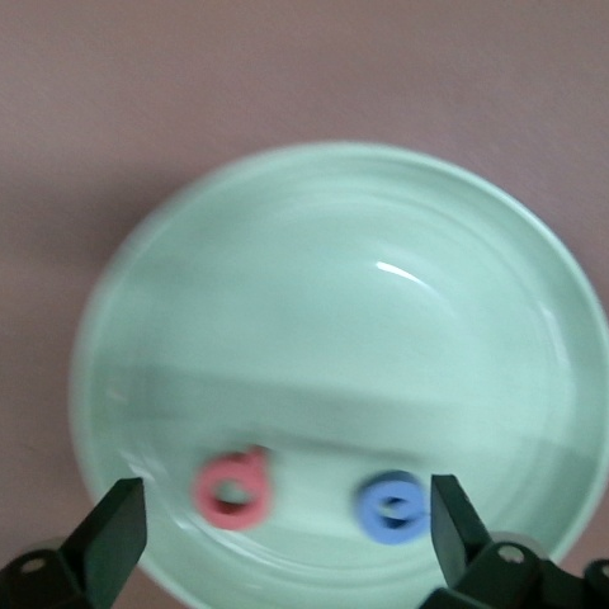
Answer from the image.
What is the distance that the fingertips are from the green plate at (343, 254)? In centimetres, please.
~8.6 cm
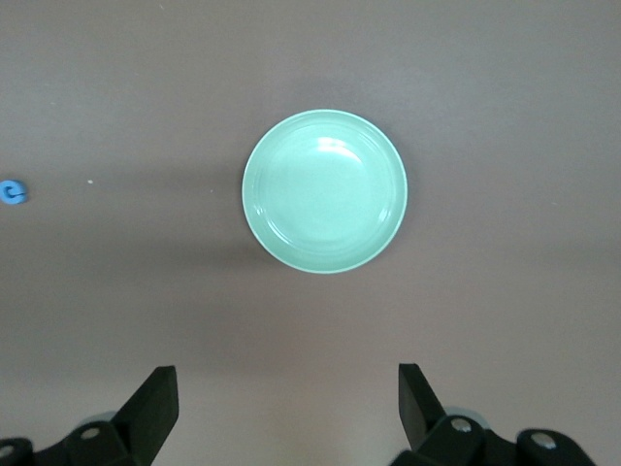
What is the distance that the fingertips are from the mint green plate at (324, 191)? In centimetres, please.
~33.0 cm
